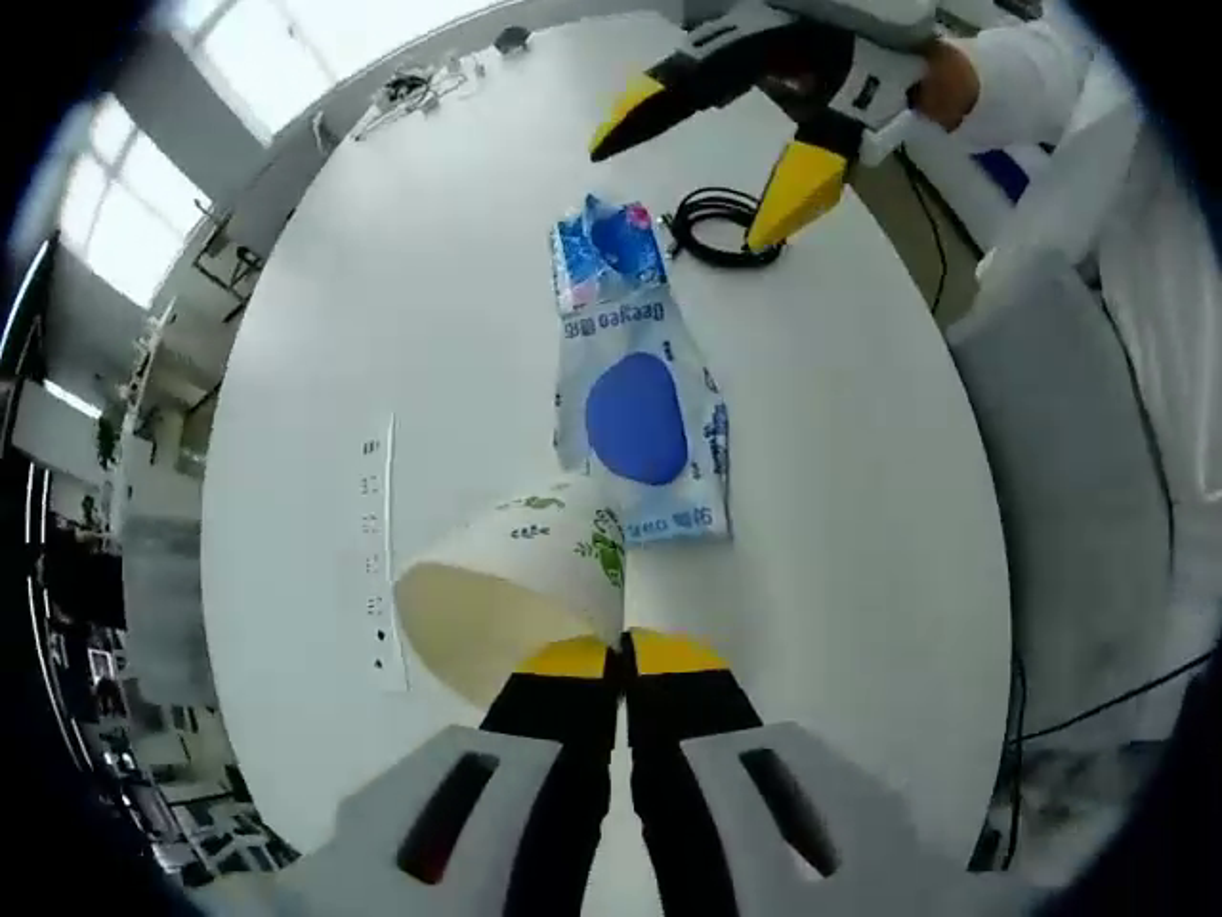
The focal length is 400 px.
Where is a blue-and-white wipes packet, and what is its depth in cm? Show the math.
Position in the image: (642, 425)
Edges: (560, 371), (707, 368)
Span in pixels = √((707 − 560)² + (371 − 368)²) = 147 px
True span ≈ 12.3 cm
Distance = focal length × true span / span in pixels = 400 × 12.3 / 147 = 33.5 cm
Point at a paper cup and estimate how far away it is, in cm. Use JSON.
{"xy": [527, 577], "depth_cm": 9.5}
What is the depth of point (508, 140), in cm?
50.9
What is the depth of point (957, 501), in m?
0.252
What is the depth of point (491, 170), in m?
0.483
